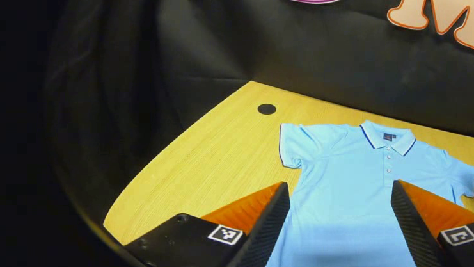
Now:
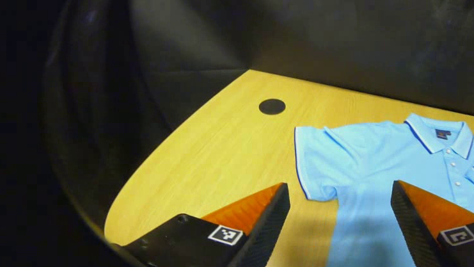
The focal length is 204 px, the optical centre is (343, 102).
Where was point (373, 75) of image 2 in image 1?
[342, 91]
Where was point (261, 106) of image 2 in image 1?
[258, 108]
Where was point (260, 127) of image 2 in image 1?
[256, 124]
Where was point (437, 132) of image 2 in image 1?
[385, 135]
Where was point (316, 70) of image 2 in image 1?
[301, 85]
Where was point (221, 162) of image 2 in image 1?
[232, 142]
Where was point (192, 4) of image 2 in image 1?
[210, 28]
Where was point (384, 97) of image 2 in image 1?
[350, 107]
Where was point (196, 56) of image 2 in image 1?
[211, 68]
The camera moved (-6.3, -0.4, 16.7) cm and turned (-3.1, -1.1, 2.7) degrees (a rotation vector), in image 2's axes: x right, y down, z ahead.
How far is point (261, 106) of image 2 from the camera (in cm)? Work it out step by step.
Match in image 1: (258, 108)
Lens distortion: too large to triangulate
Estimated depth ≈ 35.1 cm
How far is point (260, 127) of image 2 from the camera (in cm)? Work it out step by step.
Match in image 1: (256, 124)
Lens distortion: too large to triangulate
Estimated depth ≈ 30.5 cm
